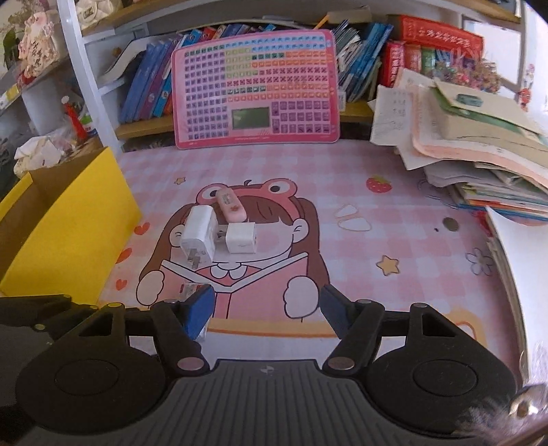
**Pixel (477, 218) — depth? Reply in plain English.**
By my estimate, pixel (477, 218) is 26.4 cm from the camera.

**depth from camera for pixel (236, 105)
Reply in plain English.**
Seen from the camera, pixel (236, 105) lies at a depth of 43.1 cm.

**How far off is pixel (235, 92) from pixel (57, 163)? Reply in plain English.**
The distance of pixel (57, 163) from pixel (235, 92) is about 47.5 cm.

